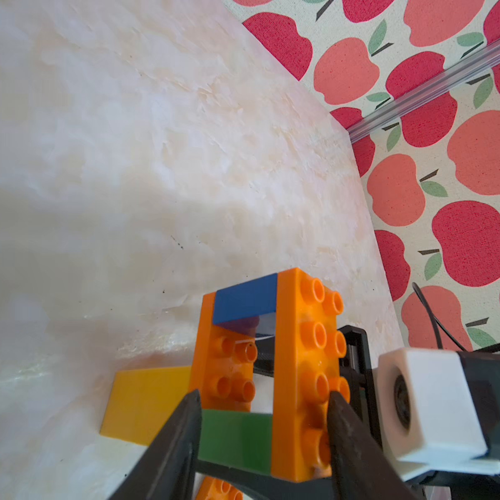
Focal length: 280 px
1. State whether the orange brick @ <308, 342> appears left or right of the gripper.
right
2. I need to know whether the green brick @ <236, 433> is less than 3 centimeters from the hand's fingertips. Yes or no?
yes
